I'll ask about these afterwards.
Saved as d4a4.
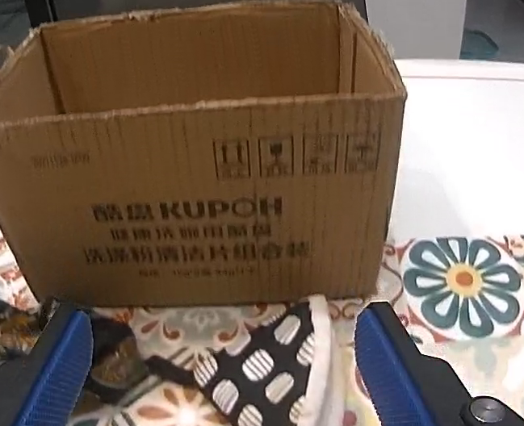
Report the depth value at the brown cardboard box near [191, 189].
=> 9.9 in
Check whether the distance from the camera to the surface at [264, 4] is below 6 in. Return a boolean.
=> false
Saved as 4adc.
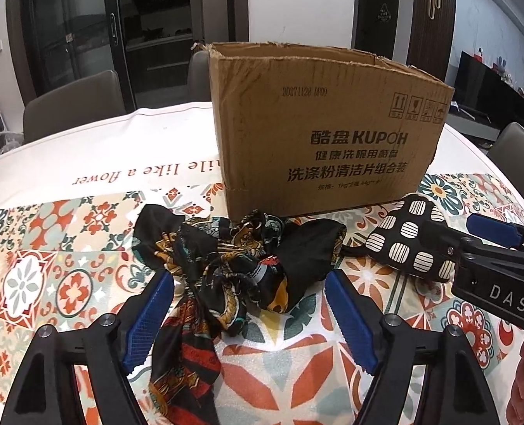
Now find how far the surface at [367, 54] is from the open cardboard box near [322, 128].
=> 8.0 in
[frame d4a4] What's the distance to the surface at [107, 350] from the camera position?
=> 9.8 in
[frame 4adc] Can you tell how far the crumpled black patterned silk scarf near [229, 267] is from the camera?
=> 5.9 in
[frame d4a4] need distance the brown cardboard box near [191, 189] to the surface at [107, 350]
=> 3.8 in
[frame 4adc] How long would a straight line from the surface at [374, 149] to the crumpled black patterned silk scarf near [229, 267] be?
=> 6.2 in
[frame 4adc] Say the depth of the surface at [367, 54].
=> 9.9 in
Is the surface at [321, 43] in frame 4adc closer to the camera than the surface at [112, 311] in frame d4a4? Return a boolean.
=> false
